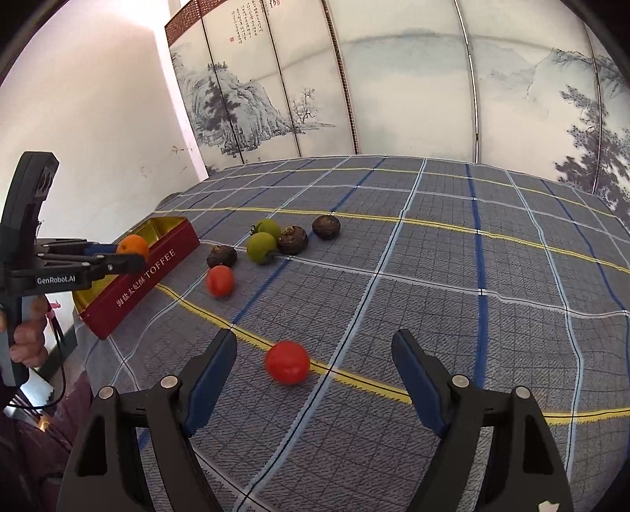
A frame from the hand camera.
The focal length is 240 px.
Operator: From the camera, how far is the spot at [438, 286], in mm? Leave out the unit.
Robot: 212
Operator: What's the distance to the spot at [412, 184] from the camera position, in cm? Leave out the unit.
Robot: 41.2
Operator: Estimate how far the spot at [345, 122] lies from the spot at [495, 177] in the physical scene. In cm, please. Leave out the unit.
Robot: 73.9
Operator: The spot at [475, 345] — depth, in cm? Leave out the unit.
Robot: 15.3
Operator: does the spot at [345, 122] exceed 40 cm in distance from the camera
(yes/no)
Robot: Yes
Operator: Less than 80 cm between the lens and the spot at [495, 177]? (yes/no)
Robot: Yes
